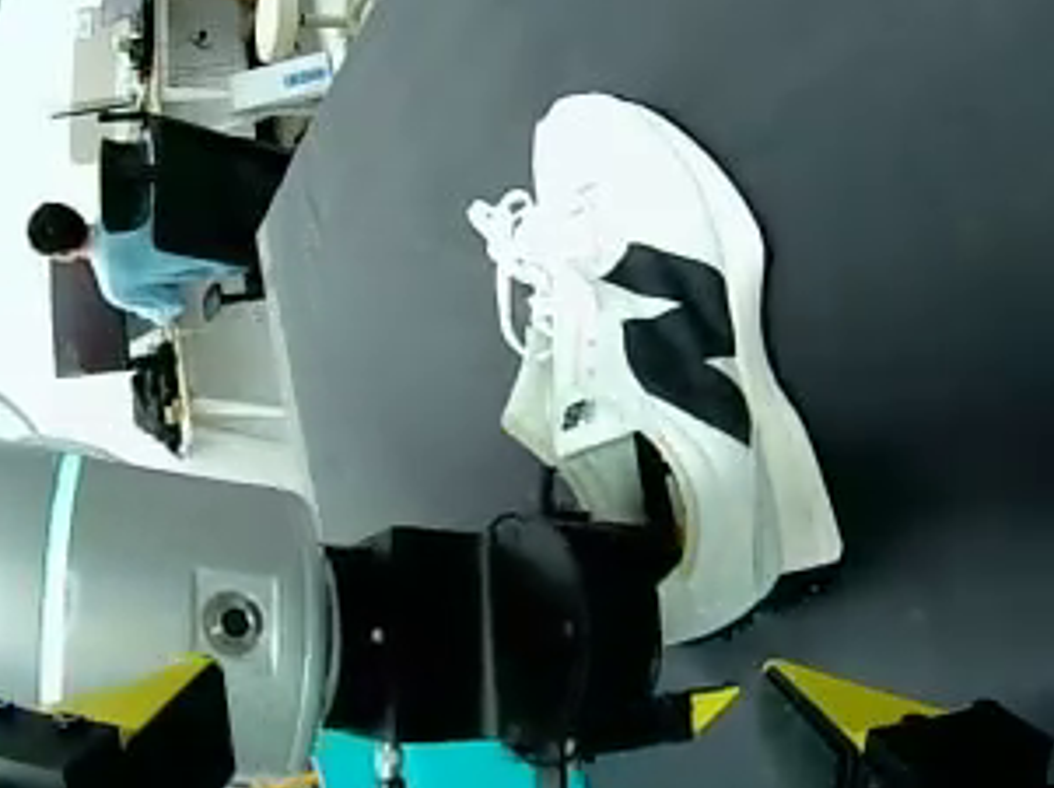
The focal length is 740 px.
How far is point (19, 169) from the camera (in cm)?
292.3
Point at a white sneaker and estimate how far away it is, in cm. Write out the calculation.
Pixel: (628, 246)
Opposite edges: (507, 400), (762, 334)
Size in the image = √((762 − 507)² + (400 − 334)²) = 263 px
Real size ≈ 12.7 cm
Distance = focal length × real size ÷ size in the image = 740 × 12.7 ÷ 263 = 35.7 cm
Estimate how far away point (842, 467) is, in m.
0.319
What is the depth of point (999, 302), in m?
0.240
